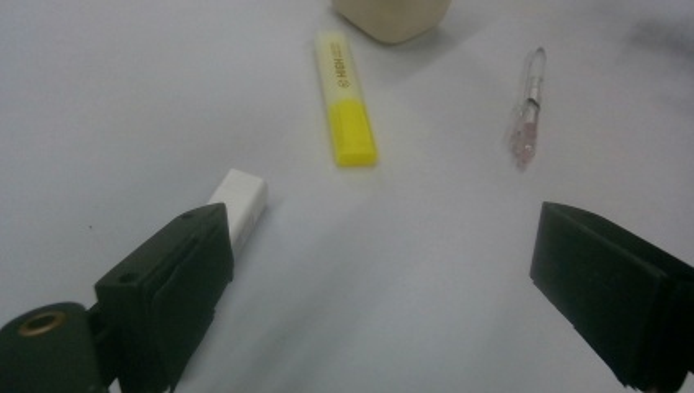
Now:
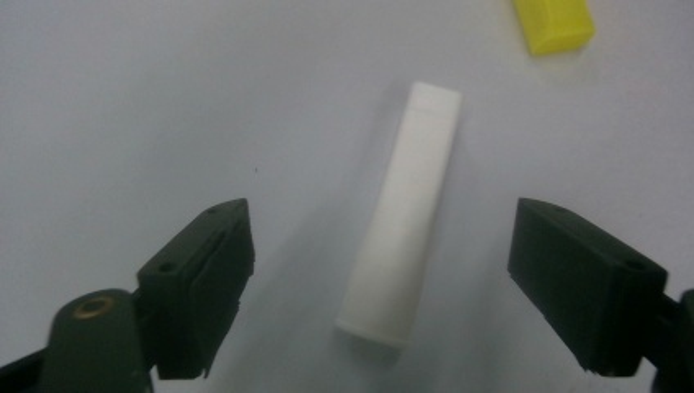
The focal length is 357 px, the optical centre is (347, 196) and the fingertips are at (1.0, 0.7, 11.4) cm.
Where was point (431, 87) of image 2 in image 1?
[241, 173]
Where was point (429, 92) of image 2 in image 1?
[239, 176]
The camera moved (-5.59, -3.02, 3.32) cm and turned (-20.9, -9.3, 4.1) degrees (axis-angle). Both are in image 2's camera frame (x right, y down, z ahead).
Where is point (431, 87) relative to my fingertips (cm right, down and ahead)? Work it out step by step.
Same point in image 1: (241, 173)
Lens distortion: small
With the camera's turn undone = (241, 173) rotated by (20.9, 9.3, -4.1) degrees = (289, 42)
Parallax in x = 289 - 431 = -142 px
Pixels from centre = 289 - 347 = -58 px
Depth = (focal length * move right - pixels from centre * move ahead) / parallax = (357 * (-5.59) - (-58) * 3.32) / (-142) = (-1995.63 - (-192.56)) / (-142) = -1803.07 / (-142) = 12.7 cm
Right of the camera = (x - centre x) * depth / focal length = (431 - 347) * 12.7 / 357 = 3.0 cm
Down from the camera = (y - centre y) * depth / focal length = (87 - 196) * 12.7 / 357 = -3.9 cm
From the fingertips = (right, down, depth) - fingertips = (3.0, -3.9, 12.7) - (1.0, 0.7, 11.4) = (2.0, -4.6, 1.3) cm
Between the fingers? no
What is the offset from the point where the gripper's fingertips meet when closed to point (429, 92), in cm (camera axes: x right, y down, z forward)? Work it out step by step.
Same point in image 1: (239, 176)
Lens distortion: small
With the camera's turn undone = (239, 176) rotated by (20.9, 9.3, -4.1) degrees = (288, 46)
Parallax in x = 288 - 429 = -141 px
Pixels from centre = 288 - 347 = -59 px
Depth = (focal length * move right - pixels from centre * move ahead) / parallax = (357 * (-5.59) - (-59) * 3.32) / (-141) = (-1995.63 - (-195.88)) / (-141) = -1799.75 / (-141) = 12.8 cm
Right of the camera = (x - centre x) * depth / focal length = (429 - 347) * 12.8 / 357 = 2.9 cm
Down from the camera = (y - centre y) * depth / focal length = (92 - 196) * 12.8 / 357 = -3.7 cm
From the fingertips = (right, down, depth) - fingertips = (2.9, -3.7, 12.8) - (1.0, 0.7, 11.4) = (1.9, -4.4, 1.4) cm
Between the fingers? no
